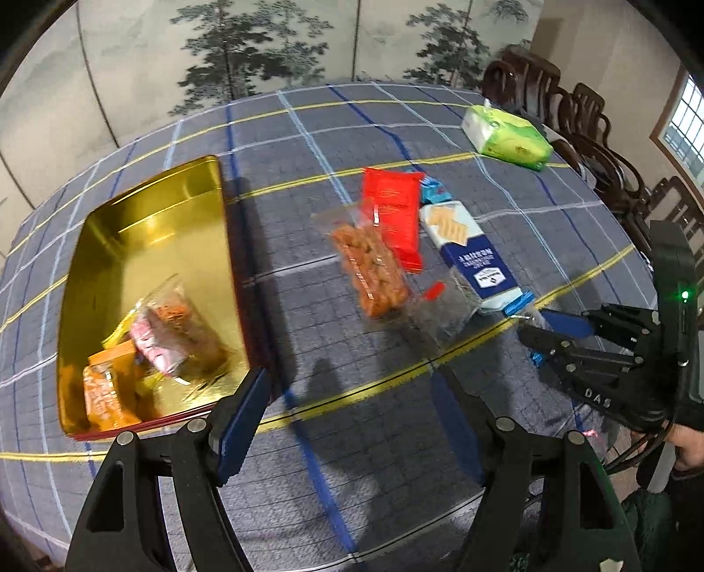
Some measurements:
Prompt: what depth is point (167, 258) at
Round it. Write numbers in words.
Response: twenty-two centimetres

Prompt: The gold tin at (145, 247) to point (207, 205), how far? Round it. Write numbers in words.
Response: eight centimetres

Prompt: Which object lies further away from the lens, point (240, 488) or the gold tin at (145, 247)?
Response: the gold tin at (145, 247)

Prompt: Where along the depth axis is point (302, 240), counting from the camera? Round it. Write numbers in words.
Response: twenty-three centimetres

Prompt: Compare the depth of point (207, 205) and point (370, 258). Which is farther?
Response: point (207, 205)

